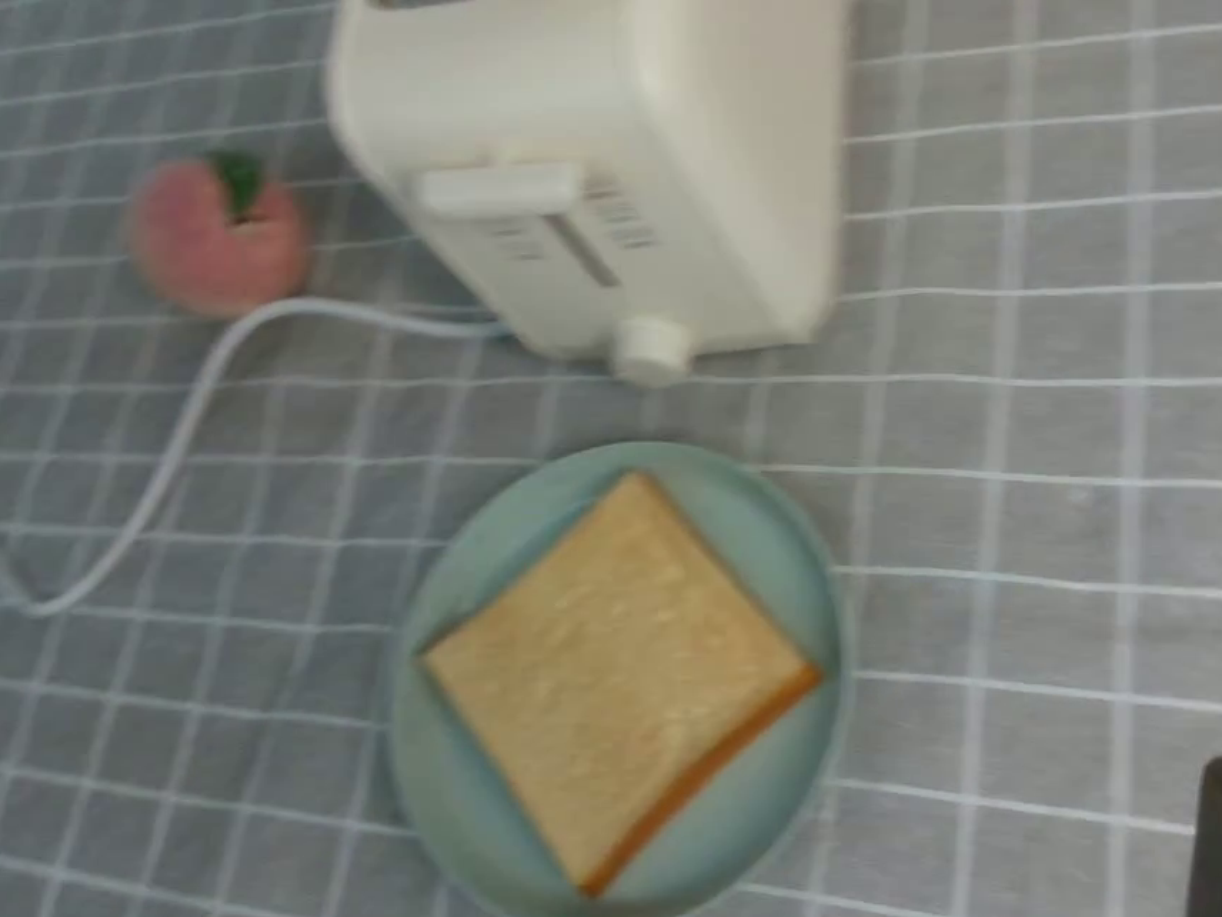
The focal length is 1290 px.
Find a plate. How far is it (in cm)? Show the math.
Pixel: (731, 826)
Opposite edges: (504, 915), (731, 461)
Size in the image = √((731 − 504)² + (915 − 461)²) = 508 px
Actual size ≈ 18.5 cm
Depth = focal length × actual size / size in the image = 1290 × 18.5 / 508 = 47.0 cm
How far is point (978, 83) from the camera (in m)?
0.56
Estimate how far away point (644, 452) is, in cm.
51.6
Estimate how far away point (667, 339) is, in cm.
49.9
